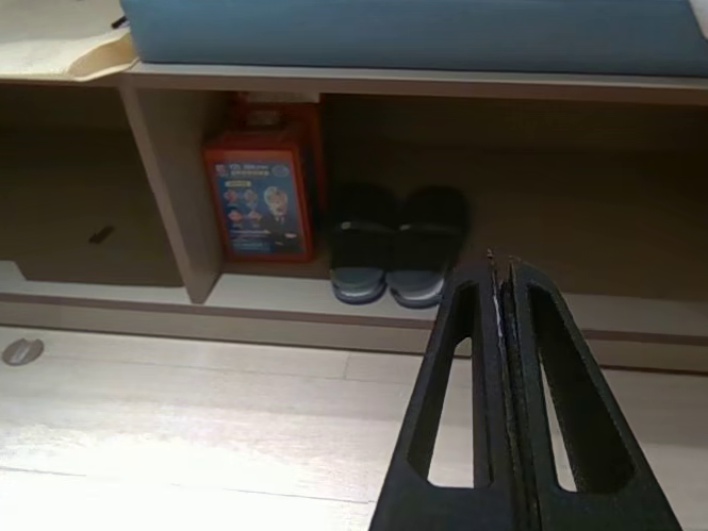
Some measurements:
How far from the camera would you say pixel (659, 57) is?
Looks like 701 millimeters.
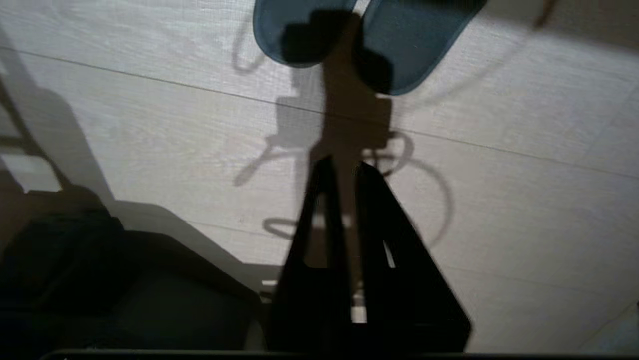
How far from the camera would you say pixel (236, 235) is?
Looks like 460 millimeters.
